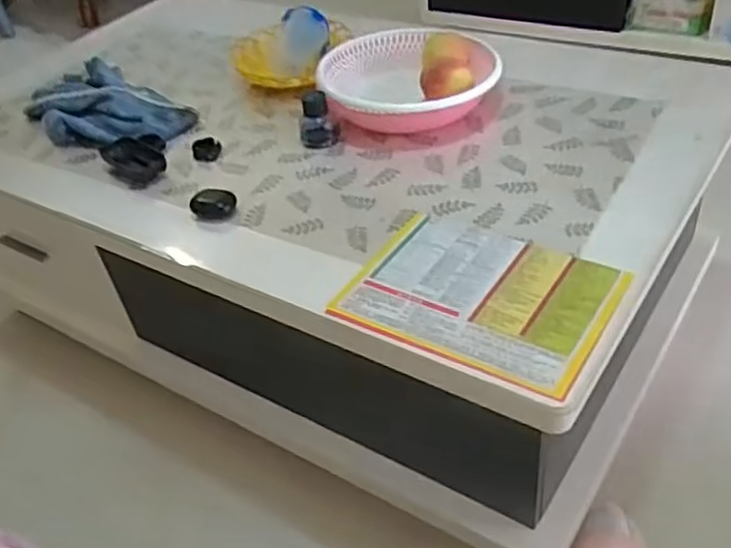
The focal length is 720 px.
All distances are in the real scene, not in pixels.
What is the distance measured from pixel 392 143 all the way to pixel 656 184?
363 millimetres

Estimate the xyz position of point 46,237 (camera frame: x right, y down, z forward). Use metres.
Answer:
(-0.507, -0.057, 1.157)

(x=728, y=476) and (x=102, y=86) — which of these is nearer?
(x=728, y=476)

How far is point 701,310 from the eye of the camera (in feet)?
3.950

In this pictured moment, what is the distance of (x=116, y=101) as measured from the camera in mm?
1148

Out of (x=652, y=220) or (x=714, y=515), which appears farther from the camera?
(x=714, y=515)

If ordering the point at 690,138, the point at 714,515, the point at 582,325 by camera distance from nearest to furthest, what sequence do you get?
1. the point at 582,325
2. the point at 690,138
3. the point at 714,515

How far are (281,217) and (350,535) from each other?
18.41 inches

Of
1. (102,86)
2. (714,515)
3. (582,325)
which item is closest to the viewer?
(582,325)

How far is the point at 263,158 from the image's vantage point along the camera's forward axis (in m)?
1.028

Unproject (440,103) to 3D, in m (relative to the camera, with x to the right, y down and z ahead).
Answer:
(0.110, -0.251, 1.064)

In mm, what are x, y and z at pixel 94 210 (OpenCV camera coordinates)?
(-402, -94, 1079)

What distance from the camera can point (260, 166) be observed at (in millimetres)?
1016

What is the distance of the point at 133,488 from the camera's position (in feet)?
3.615

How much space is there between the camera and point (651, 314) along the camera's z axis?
42.37 inches

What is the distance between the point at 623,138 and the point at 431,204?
28.8cm

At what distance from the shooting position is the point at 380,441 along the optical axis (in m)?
0.954

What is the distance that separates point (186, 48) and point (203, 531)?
86.3 cm

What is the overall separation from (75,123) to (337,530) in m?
0.729

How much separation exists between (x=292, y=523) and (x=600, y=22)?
5.728 ft

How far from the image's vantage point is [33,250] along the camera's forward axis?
1.186 meters

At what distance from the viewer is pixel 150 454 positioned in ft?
3.675

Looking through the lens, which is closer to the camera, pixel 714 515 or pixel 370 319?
pixel 370 319
